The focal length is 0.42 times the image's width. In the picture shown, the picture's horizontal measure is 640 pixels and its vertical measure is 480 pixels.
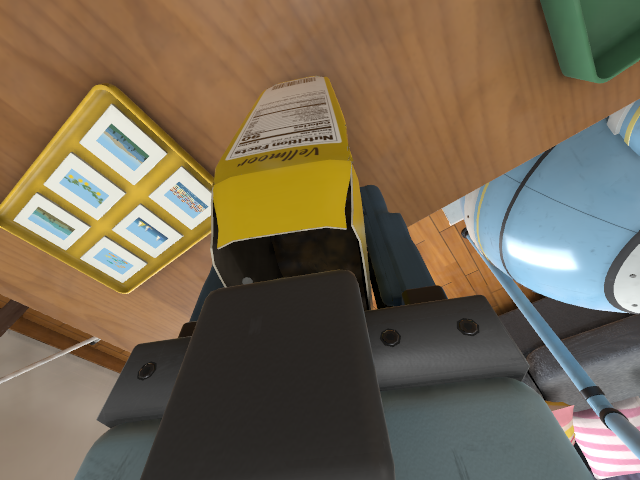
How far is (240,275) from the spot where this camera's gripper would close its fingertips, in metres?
0.071

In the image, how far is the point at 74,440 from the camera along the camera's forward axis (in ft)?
4.800

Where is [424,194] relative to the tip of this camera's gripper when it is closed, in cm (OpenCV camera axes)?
(10.9, -3.3, 12.8)

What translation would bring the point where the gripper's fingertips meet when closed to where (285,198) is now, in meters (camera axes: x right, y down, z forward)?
(-0.005, 0.002, -0.085)

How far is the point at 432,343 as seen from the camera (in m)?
0.064

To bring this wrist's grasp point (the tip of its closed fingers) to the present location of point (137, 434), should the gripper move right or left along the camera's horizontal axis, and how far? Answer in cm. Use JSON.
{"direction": "left", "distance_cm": 3.4}

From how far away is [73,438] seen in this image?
146.4 centimetres

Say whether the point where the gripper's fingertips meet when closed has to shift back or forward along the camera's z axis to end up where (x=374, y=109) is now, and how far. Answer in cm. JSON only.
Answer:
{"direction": "forward", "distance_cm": 7.7}

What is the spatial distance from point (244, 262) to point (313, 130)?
5.4cm

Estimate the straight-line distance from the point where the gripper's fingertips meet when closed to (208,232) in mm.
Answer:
172

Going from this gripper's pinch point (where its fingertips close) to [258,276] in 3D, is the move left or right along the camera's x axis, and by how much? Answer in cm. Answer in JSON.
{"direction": "left", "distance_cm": 2.1}

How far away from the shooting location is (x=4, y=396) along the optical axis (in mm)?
1344

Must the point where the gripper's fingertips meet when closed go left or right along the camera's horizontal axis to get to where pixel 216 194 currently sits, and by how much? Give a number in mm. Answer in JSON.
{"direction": "left", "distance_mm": 25}

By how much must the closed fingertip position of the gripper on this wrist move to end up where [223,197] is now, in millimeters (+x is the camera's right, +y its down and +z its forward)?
(-22, 1, -80)

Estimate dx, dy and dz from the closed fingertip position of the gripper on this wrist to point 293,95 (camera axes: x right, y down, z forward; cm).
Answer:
(-1.0, -6.4, -0.7)

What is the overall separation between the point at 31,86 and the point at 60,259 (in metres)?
0.174

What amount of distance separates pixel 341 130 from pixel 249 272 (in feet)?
0.201

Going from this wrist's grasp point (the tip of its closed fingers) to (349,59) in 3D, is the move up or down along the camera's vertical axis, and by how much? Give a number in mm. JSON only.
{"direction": "up", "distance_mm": 123}

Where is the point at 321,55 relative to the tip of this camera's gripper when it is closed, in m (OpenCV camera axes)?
(0.005, -0.124, 0.053)

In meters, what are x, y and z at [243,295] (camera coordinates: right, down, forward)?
(-0.015, 0.011, 0.055)
